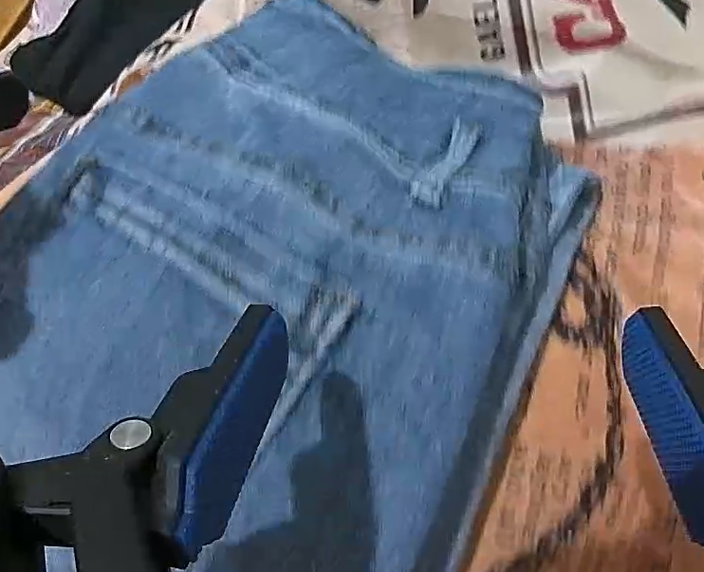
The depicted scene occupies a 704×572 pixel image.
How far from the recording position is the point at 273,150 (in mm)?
198

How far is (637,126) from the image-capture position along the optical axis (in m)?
0.250

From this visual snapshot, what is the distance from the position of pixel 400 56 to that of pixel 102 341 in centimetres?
21.1

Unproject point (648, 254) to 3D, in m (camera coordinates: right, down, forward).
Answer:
(0.125, -0.010, 0.227)

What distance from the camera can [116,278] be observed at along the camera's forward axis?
0.580 ft

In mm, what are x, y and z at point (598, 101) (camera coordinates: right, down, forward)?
(122, -90, 262)

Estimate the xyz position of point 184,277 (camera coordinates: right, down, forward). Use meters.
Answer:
(-0.050, -0.001, 0.171)

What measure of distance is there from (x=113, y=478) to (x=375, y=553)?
8.2cm

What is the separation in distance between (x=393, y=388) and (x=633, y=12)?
23.9 cm

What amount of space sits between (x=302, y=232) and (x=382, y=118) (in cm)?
6.6

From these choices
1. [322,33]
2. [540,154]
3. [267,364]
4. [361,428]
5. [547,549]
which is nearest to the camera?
[267,364]

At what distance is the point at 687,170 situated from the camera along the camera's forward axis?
231mm

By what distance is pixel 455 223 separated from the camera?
185mm

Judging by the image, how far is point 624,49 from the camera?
255mm

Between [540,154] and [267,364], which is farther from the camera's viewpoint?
[540,154]

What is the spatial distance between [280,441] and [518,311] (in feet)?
0.275

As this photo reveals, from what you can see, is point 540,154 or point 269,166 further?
point 540,154

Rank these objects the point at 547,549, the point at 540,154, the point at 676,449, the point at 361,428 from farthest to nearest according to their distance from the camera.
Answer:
the point at 540,154, the point at 547,549, the point at 361,428, the point at 676,449

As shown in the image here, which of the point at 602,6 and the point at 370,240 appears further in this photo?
the point at 602,6

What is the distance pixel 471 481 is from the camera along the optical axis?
154mm

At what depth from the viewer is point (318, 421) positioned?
15.1 centimetres

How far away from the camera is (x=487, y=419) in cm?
16.1

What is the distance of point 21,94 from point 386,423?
0.147 meters
